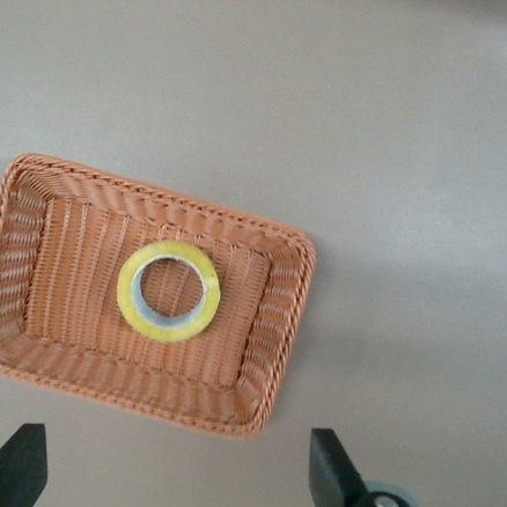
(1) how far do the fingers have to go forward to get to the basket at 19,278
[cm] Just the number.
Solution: 36.2
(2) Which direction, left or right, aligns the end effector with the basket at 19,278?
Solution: left
